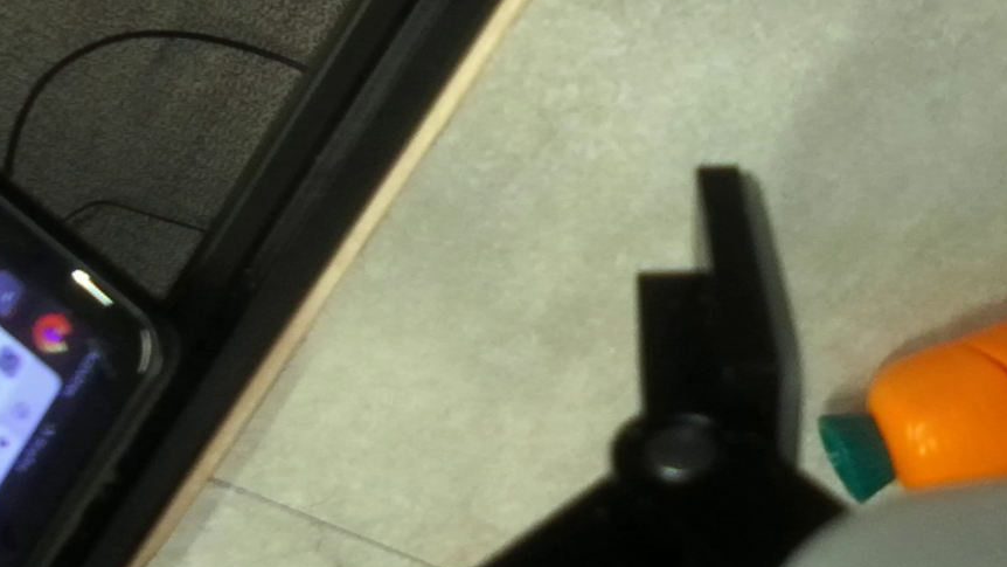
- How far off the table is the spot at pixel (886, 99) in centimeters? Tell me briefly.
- Its height is 0.0 centimetres.
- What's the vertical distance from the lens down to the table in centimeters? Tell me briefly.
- The camera is at 23.3 centimetres.
